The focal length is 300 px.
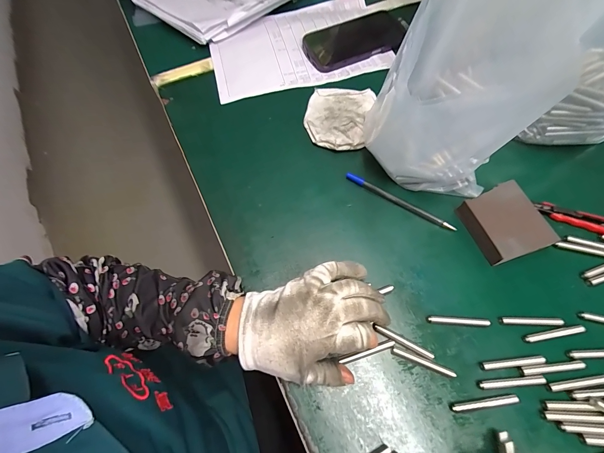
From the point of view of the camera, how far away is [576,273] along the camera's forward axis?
0.32 m

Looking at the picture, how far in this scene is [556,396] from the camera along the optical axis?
266mm

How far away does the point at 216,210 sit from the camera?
369 mm

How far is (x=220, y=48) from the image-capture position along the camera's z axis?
516 mm

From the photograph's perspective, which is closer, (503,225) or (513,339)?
(513,339)

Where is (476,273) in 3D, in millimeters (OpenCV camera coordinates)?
(192, 51, 327)

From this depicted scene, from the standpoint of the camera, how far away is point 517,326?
0.976ft

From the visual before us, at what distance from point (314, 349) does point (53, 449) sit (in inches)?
6.59

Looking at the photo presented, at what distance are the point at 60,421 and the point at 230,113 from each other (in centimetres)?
40.6

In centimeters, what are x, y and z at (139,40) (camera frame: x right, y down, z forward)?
(-30.5, -34.8, 55.8)

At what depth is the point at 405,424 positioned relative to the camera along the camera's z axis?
0.864 feet

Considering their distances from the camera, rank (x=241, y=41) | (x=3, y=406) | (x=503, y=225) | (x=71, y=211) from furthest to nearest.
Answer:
(x=71, y=211)
(x=241, y=41)
(x=503, y=225)
(x=3, y=406)

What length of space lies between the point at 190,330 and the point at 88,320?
9.3 centimetres

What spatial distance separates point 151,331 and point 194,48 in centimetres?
48.1

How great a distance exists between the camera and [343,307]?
258 millimetres

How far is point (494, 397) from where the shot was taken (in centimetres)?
26.8

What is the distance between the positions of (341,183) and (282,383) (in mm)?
237

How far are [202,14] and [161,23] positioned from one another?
0.09 metres

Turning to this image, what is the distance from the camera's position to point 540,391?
0.884ft

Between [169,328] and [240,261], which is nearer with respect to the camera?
[169,328]

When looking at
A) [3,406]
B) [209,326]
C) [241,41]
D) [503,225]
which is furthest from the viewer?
[241,41]

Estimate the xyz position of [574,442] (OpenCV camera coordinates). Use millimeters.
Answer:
(232, 184, 254)

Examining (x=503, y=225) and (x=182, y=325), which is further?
(x=503, y=225)
